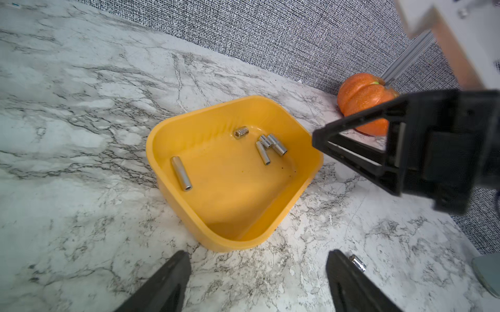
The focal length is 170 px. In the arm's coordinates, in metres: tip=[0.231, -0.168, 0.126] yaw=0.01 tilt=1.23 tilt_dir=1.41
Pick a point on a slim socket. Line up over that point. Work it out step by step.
Slim socket: at (181, 173)
Where the gripper would land: (206, 286)
Gap right in the picture ≈ -0.053 m
Gap up in the picture ≈ 0.104 m
Picture right, in the arm's axes = (cos(yaw), sin(yaw)) = (cos(0.01), sin(0.01)) = (1.000, 0.010)
Picture up, in the arm's axes = (-sin(yaw), cos(yaw)) = (-0.010, 1.000)
Move = gap right × picture right + gap up × picture up = -0.053 × (1.000, 0.010) + 0.104 × (-0.010, 1.000) = (-0.054, 0.103) m
New position = tip + move = (0.231, -0.168) + (-0.054, 0.103) = (0.177, -0.065) m
Distance to move = √((-0.054)² + 0.103²) = 0.116 m
Lined up already (within 0.02 m)? 0.116 ≥ 0.02, so no
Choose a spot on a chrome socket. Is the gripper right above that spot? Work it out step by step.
Chrome socket: at (278, 147)
Where the gripper would land: (206, 286)
Gap right in the picture ≈ 0.090 m
Gap up in the picture ≈ 0.197 m
Picture right, in the arm's axes = (cos(yaw), sin(yaw)) = (cos(0.01), sin(0.01)) = (1.000, 0.010)
Picture up, in the arm's axes = (-sin(yaw), cos(yaw)) = (-0.010, 1.000)
Move = gap right × picture right + gap up × picture up = 0.090 × (1.000, 0.010) + 0.197 × (-0.010, 1.000) = (0.088, 0.198) m
New position = tip + move = (0.231, -0.168) + (0.088, 0.198) = (0.319, 0.030) m
Distance to move = √(0.088² + 0.198²) = 0.217 m
Lined up (within 0.02 m)? 0.217 ≥ 0.02, so no
